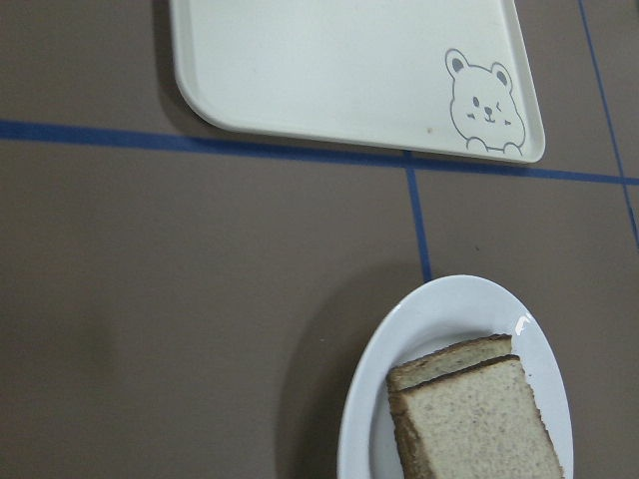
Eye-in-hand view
| lens-to-spot at pixel x=394, y=79 distance | 38.2 centimeters |
| sensor-to-spot at pixel x=322, y=15 distance | 35.2 centimeters |
| d(the spot at pixel x=322, y=15, the spot at pixel x=475, y=149) | 18.0 centimeters |
| depth reading for the spot at pixel x=143, y=34 | 26.8 centimeters |
